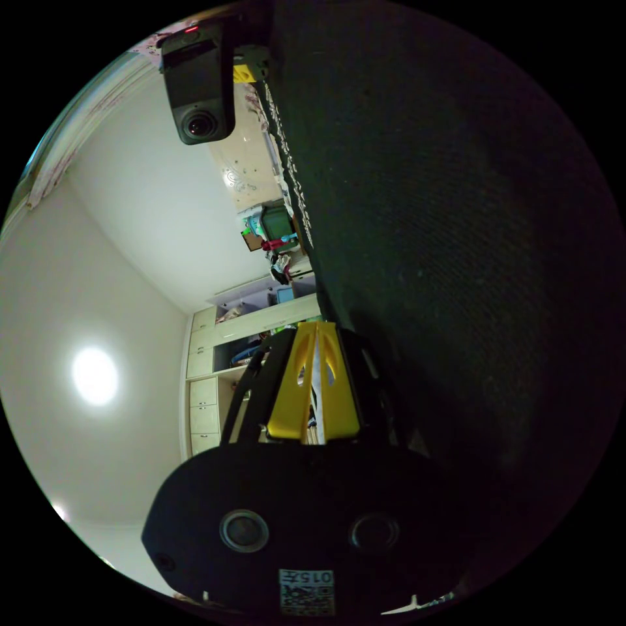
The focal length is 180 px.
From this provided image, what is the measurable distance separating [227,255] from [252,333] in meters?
1.337

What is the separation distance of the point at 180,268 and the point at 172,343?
1.354 m

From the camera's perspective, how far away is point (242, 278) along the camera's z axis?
310.5 cm

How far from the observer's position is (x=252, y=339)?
10.356ft

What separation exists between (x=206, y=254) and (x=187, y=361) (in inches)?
76.11

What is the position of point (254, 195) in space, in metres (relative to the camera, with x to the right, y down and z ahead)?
(-0.762, -1.569, 1.925)

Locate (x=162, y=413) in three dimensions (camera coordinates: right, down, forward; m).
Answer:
(-2.317, 1.420, 1.978)

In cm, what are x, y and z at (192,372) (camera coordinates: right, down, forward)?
(-216.5, 92.6, 274.1)

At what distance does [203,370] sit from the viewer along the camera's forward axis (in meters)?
2.723

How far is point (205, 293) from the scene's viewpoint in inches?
123.19

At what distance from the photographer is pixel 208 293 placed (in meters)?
3.155

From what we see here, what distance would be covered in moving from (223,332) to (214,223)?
1817 mm

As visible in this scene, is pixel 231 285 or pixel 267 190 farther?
pixel 231 285

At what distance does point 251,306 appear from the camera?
354.8cm

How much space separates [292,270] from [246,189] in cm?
126.8

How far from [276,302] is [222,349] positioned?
133.0 centimetres

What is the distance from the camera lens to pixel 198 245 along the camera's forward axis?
2359mm

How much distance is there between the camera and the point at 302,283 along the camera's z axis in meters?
3.372

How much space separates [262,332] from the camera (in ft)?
9.625

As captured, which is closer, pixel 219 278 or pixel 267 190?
pixel 267 190

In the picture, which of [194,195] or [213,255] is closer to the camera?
[194,195]
